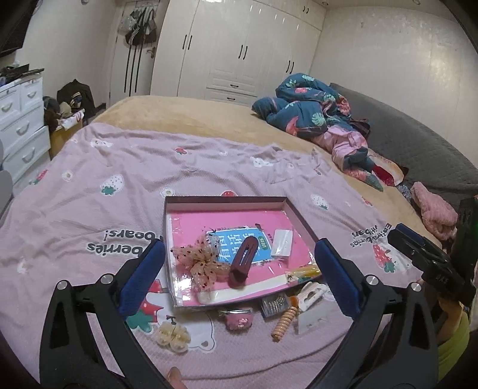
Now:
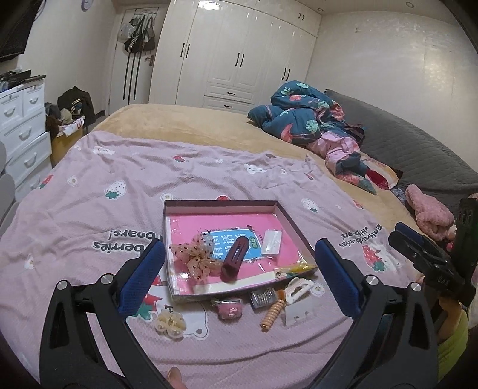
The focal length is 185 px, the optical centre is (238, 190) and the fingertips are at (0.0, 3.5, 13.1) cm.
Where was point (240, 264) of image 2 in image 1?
[248, 268]
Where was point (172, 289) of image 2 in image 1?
[174, 297]
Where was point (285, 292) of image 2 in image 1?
[298, 298]
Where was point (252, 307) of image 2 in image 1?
[263, 316]
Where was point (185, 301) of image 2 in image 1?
[190, 311]
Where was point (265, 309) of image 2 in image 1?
[277, 318]
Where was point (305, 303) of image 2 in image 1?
[318, 310]
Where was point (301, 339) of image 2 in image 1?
[314, 348]
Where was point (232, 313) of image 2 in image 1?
[242, 324]
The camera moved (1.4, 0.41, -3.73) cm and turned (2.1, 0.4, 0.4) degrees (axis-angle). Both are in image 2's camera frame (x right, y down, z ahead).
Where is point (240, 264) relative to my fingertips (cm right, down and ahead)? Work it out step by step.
Match in image 1: (248, 268)
Lens distortion: small
Without the rotation = (248, 268) rotated by (-2.1, -0.4, -0.4) degrees = (247, 276)
Shift in y = 276 − 264 = 12 px
Pixels from centre = 276 − 190 = 86 px
Depth = (focal length × move down − pixels from centre × move ahead) ÷ shift = (185 × 0.41 − 86 × (-3.73)) ÷ 12 = (75.85 − (-320.78)) ÷ 12 = 396.63 ÷ 12 = 33.1 cm
Right of the camera ≈ 0.2 cm
Down from the camera ≈ 14.1 cm
From the fingertips = (right, down, depth) − fingertips = (0.2, 14.1, 33.1) − (0.0, 3.5, 13.1) = (0.2, 10.6, 20.0) cm
If I closed now, would that point be between the fingertips? no
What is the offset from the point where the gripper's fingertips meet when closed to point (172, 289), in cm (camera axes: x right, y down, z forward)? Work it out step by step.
Match in image 1: (174, 297)
Lens distortion: too large to triangulate
Depth by eye ≈ 23.9 cm
Right of the camera ≈ -10.1 cm
Down from the camera ≈ 15.0 cm
From the fingertips = (right, down, depth) − fingertips = (-10.1, 15.0, 23.9) − (0.0, 3.5, 13.1) = (-10.1, 11.5, 10.8) cm
If I closed now, would that point be between the fingertips? no
